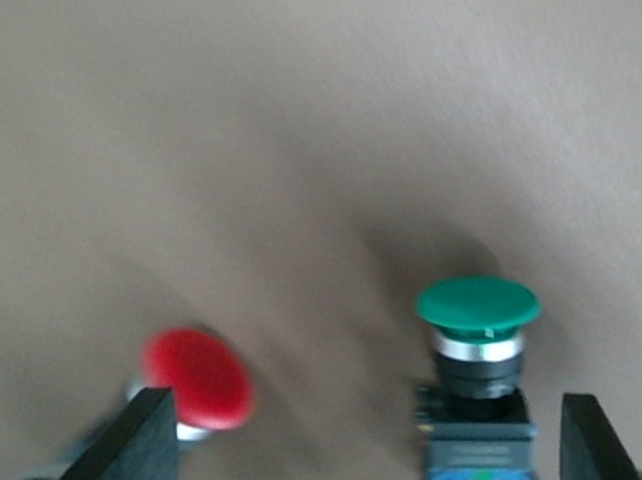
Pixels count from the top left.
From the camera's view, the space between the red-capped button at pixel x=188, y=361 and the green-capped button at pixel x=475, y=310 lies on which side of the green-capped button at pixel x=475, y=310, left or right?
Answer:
left
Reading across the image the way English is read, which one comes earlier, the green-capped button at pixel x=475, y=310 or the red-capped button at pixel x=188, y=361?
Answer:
the red-capped button
